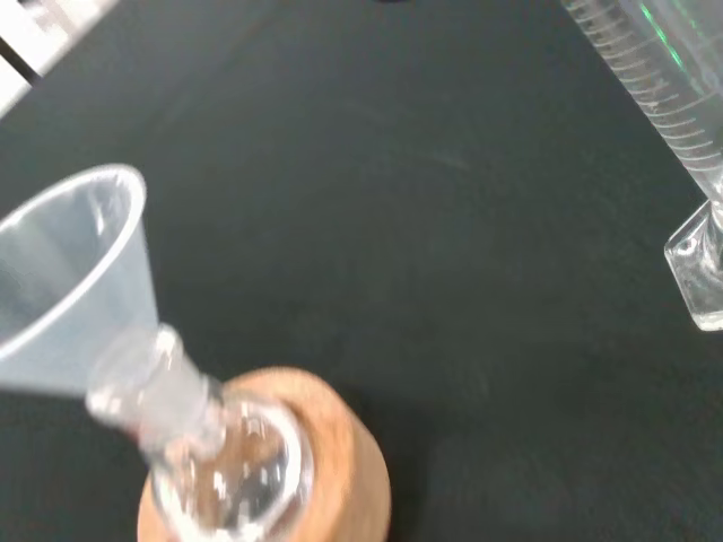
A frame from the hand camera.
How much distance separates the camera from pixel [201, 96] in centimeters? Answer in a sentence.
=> Relative to the camera, pixel [201, 96] sits at a depth of 49.6 centimeters.
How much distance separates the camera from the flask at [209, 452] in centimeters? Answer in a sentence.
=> Relative to the camera, the flask at [209, 452] sits at a depth of 20.7 centimeters.
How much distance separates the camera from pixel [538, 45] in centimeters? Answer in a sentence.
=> Relative to the camera, pixel [538, 45] sits at a depth of 36.9 centimeters.
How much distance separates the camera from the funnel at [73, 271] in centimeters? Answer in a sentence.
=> Relative to the camera, the funnel at [73, 271] sits at a depth of 18.1 centimeters.
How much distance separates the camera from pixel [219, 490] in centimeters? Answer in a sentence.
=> Relative to the camera, pixel [219, 490] sits at a depth of 21.0 centimeters.
